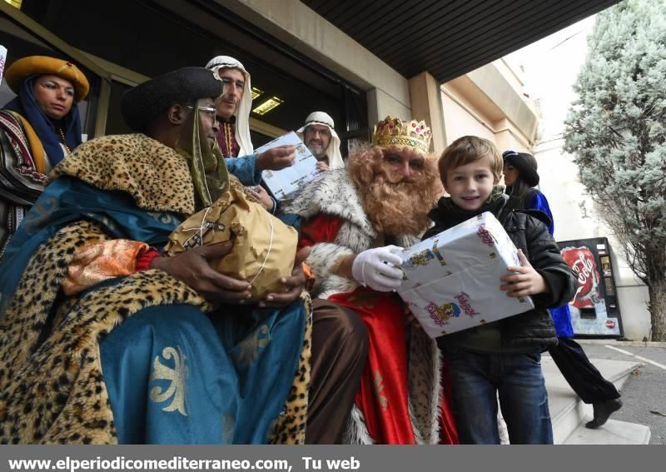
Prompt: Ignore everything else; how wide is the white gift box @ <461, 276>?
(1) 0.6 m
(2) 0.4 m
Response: 2

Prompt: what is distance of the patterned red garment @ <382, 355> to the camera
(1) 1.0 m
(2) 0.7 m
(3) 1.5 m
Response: 3

